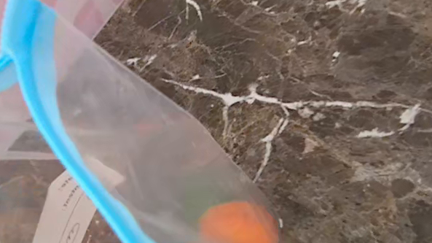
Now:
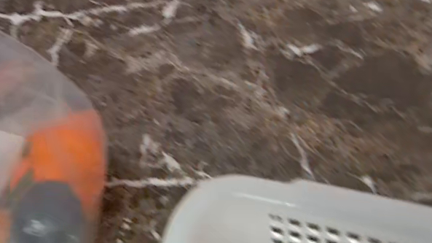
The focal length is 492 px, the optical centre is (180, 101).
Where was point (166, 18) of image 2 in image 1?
[404, 125]
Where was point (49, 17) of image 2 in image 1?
[264, 102]
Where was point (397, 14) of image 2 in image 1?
out of view
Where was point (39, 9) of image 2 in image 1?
[254, 93]
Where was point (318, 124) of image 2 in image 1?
out of view
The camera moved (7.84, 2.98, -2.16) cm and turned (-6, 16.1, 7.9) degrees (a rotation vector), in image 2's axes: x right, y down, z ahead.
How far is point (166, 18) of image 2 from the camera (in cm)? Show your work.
Same point in image 1: (404, 125)
Lens distortion: small, but non-square pixels can throw off triangulation
Estimated depth: about 47.2 cm
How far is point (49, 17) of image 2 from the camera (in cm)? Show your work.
Same point in image 1: (264, 102)
Lens distortion: small, but non-square pixels can throw off triangulation
Estimated depth: about 51.7 cm
